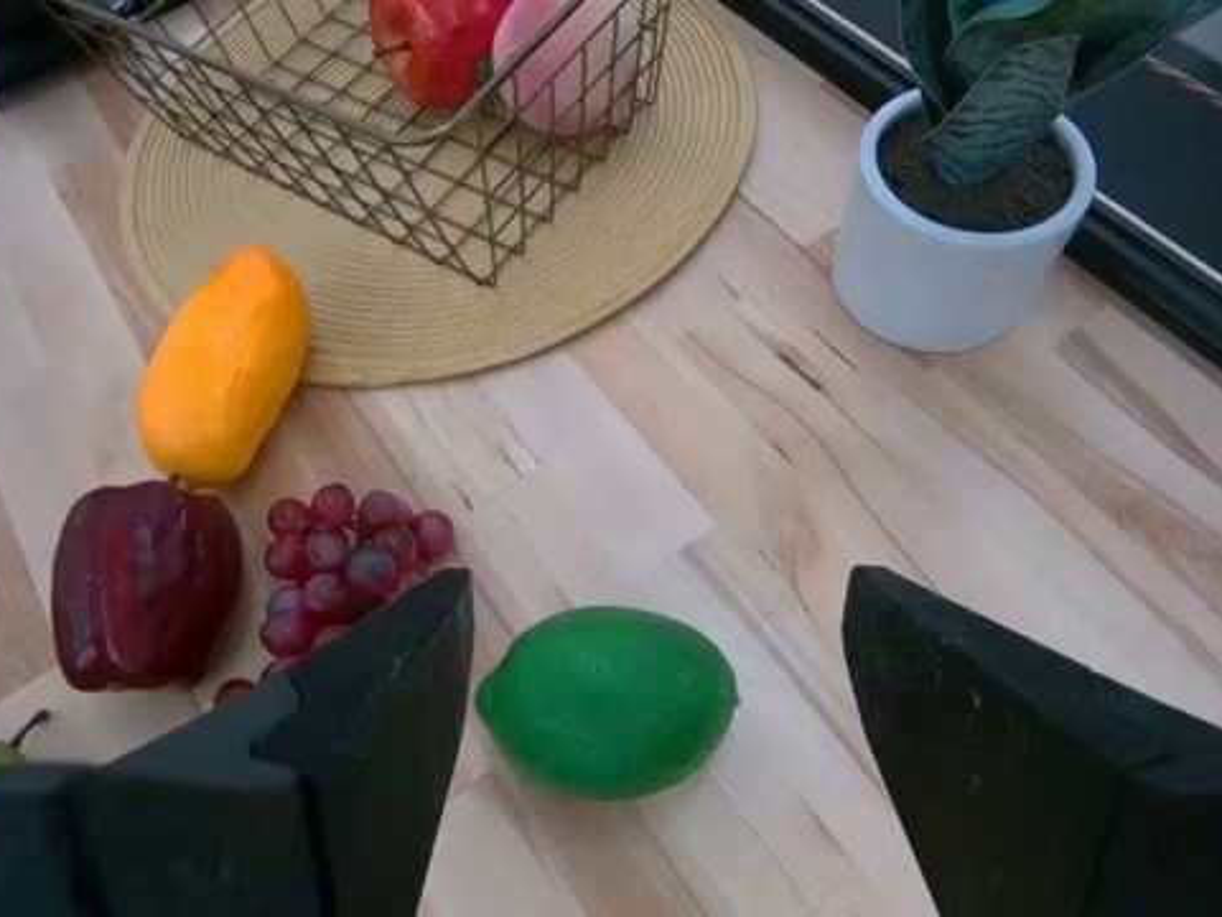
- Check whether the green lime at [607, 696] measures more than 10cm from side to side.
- No
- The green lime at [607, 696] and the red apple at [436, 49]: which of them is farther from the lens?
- The red apple
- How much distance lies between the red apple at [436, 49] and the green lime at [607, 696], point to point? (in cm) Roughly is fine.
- Approx. 35cm
